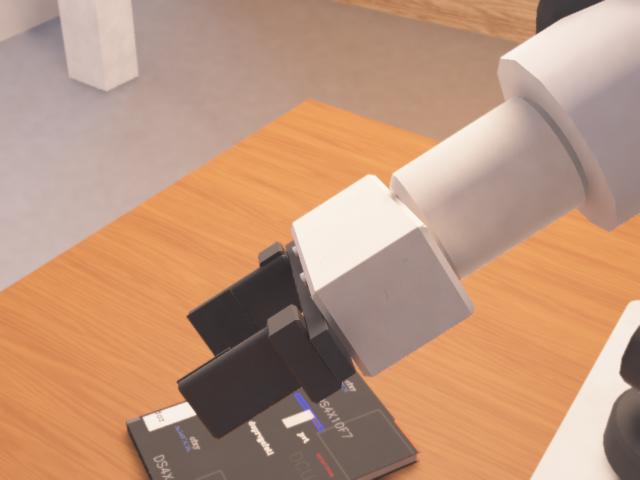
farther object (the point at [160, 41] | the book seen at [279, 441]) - The point at [160, 41]
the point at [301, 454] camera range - 68 cm
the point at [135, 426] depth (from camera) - 70 cm
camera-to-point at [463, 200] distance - 27 cm
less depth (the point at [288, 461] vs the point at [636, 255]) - The point at [288, 461]
